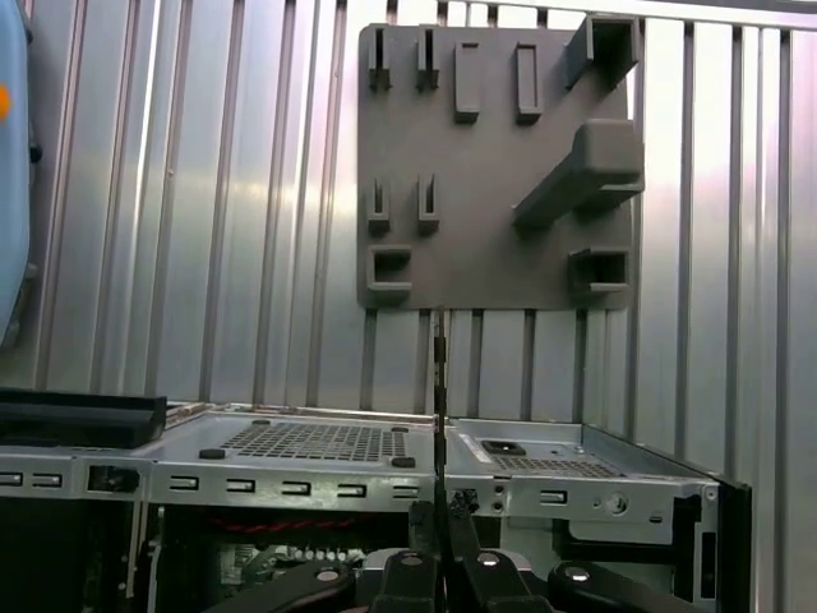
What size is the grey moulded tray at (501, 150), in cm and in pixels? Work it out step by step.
Physical span ≈ 21.5 cm
Edge pixels: (500, 28), (500, 308)
Span in pixels = 308 − 28 = 280 px
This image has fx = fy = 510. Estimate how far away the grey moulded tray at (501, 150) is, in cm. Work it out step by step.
Distance from the camera = focal length × physical span ÷ span in pixels = 510 × 21.5 ÷ 280 = 39.2 cm
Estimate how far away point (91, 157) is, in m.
0.374
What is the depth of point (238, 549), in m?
0.350
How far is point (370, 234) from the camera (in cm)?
37.3
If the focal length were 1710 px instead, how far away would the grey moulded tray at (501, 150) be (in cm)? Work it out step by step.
Distance from the camera = focal length × physical span ÷ span in pixels = 1710 × 21.5 ÷ 280 = 131.3 cm
